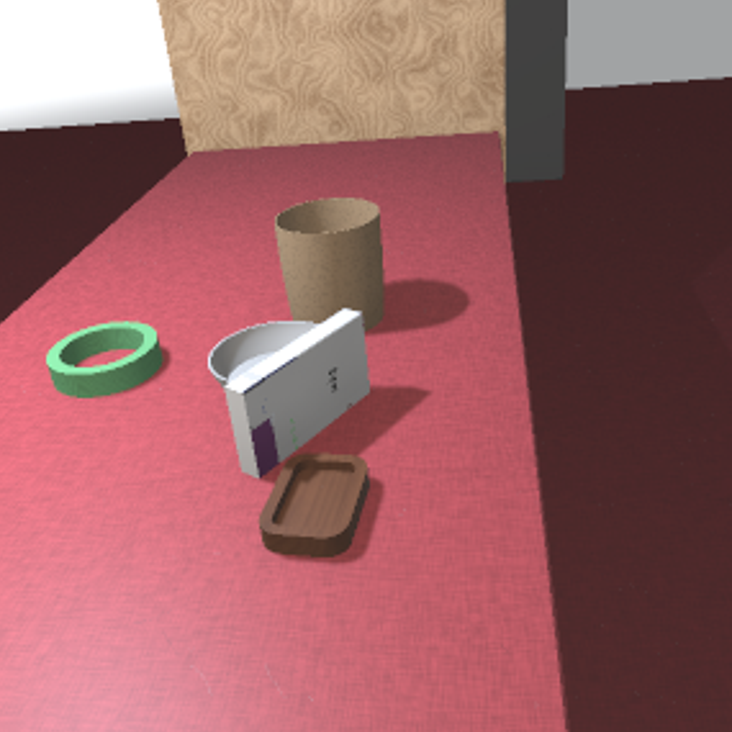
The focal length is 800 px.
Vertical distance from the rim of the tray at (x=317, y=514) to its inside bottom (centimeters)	0.8
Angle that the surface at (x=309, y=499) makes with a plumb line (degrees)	90
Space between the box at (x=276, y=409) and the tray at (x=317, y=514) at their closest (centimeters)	1.9
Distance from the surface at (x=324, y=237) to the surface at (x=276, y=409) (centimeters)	19.4
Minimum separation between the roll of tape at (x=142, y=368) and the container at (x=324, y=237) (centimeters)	12.6
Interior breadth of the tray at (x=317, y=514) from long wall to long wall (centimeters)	4.3
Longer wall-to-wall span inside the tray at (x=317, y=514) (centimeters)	6.8
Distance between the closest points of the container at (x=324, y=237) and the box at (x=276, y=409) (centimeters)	8.8
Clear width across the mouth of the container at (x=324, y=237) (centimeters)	9.5
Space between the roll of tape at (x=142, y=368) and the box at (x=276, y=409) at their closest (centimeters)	17.3
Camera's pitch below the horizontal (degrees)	30
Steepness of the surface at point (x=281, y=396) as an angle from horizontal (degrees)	90
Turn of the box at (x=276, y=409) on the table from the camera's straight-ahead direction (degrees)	40
